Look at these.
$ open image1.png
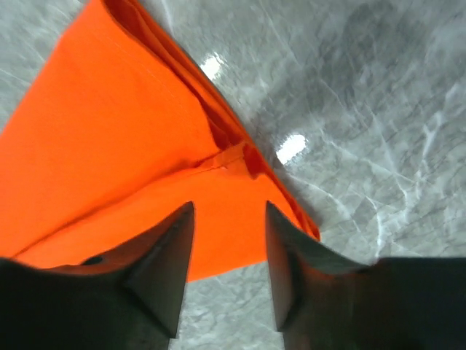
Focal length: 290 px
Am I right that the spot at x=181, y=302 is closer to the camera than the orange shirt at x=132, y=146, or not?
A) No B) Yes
B) Yes
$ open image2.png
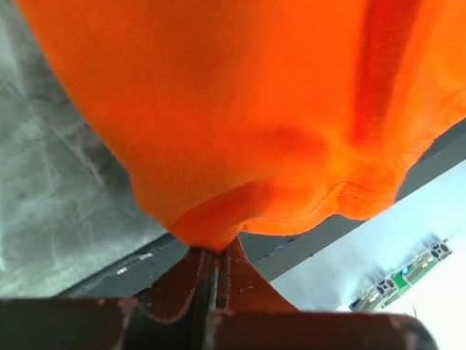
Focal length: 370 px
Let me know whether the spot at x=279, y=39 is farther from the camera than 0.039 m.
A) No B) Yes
B) Yes
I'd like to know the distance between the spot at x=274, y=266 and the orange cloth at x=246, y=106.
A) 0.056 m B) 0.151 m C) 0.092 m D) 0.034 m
B) 0.151 m
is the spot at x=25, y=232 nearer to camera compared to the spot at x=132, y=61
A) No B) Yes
A) No
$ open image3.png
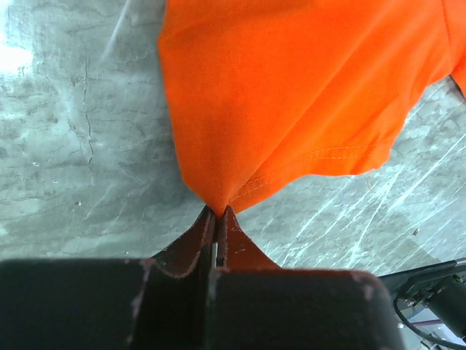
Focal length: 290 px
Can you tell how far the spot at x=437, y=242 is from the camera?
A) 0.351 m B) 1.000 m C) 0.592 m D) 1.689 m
A) 0.351 m
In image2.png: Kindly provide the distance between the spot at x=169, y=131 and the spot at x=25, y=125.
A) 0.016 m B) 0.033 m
B) 0.033 m
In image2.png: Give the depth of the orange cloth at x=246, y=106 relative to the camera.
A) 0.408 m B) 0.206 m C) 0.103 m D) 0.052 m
C) 0.103 m
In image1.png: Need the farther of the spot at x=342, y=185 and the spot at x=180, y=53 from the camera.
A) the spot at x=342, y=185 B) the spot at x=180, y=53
A) the spot at x=342, y=185
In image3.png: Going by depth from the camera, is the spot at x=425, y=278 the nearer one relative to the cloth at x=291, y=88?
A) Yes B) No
B) No
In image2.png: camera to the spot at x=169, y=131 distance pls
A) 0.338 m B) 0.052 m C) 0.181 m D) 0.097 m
D) 0.097 m
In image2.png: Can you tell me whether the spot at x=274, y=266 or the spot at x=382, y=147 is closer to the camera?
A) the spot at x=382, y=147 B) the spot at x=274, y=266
A) the spot at x=382, y=147
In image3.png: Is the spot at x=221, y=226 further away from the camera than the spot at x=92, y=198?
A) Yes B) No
B) No
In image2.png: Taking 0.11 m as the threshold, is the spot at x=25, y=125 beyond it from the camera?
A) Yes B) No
B) No
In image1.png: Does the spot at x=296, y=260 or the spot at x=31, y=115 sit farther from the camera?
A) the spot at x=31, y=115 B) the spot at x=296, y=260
A) the spot at x=31, y=115
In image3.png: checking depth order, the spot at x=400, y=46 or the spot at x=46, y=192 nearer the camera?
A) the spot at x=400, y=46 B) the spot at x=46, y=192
B) the spot at x=46, y=192
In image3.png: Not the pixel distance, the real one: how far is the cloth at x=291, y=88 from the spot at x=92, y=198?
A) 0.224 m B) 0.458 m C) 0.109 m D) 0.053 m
C) 0.109 m
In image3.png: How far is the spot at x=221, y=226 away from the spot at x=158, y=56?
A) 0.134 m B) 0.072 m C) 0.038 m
B) 0.072 m
